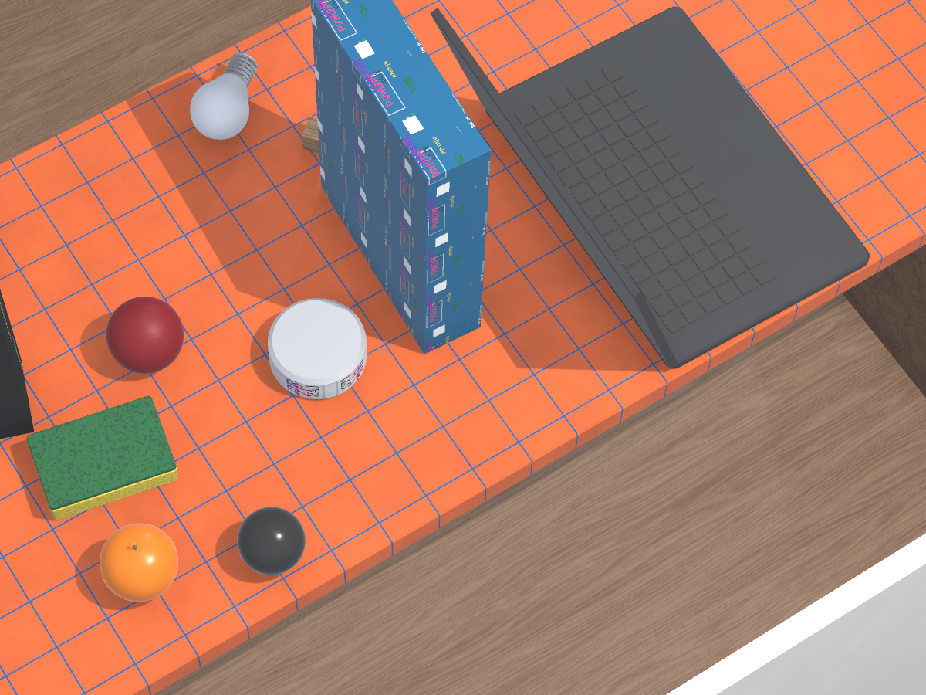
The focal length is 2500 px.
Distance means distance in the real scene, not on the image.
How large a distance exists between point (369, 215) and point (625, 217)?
0.246m

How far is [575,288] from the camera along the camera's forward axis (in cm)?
222.3

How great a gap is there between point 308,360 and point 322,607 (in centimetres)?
76.1

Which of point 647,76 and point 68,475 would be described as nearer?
point 68,475

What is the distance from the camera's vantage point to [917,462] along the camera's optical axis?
2.950 metres

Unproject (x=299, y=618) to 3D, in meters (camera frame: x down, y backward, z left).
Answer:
(0.308, -2.844, 0.186)

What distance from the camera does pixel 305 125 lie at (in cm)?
226.9

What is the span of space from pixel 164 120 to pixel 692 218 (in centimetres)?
49.1

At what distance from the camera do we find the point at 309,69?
232.3cm

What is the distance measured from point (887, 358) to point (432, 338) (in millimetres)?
998

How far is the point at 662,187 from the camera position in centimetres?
225.9

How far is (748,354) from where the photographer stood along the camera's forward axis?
3010 mm

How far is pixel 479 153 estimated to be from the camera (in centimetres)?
193.7

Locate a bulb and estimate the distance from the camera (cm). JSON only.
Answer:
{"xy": [224, 100], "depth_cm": 224.4}

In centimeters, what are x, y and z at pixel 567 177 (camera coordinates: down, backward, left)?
(-15.4, -226.1, -9.5)

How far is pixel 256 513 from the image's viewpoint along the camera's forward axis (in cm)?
206.4

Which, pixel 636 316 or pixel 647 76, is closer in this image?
pixel 636 316

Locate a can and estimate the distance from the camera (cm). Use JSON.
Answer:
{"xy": [317, 348], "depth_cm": 215.1}
